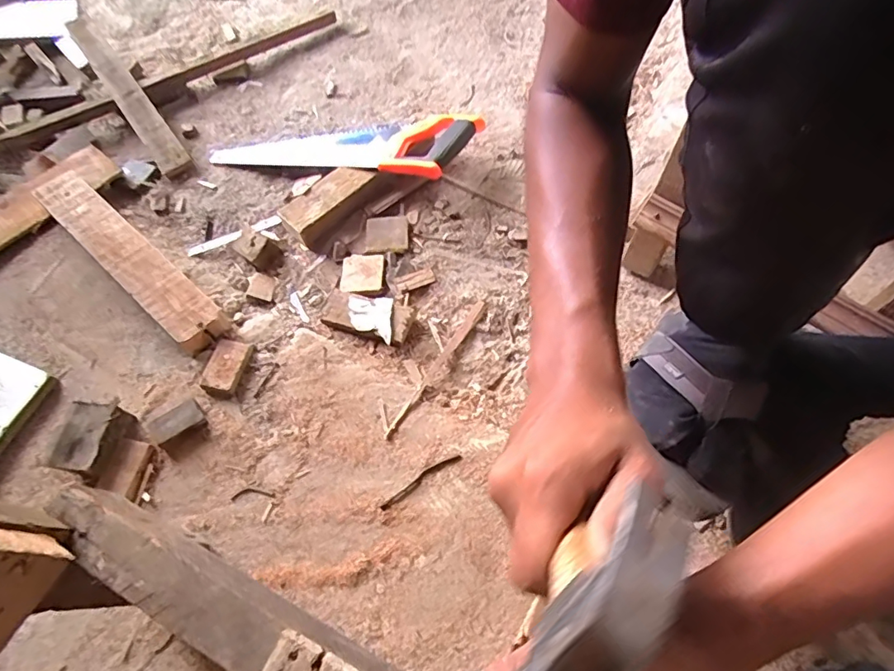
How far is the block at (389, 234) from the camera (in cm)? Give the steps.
Edge pixels: (364, 235), (409, 235)
Actual size ≈ 6.4 cm
Size in pixels = 409 - 364 = 45 px
Focal length ≈ 510 px
Distance from the camera = focal length · actual size / size in pixels = 510 · 6.4 / 45 = 72.5 cm
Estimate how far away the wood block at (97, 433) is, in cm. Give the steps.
Edge pixels: (110, 403), (75, 473)
Actual size ≈ 8.6 cm
Size in pixels = √((110 - 75)² + (473 - 403)²) = 78 px
Distance from the camera = focal length · actual size / size in pixels = 510 · 8.6 / 78 = 56.2 cm
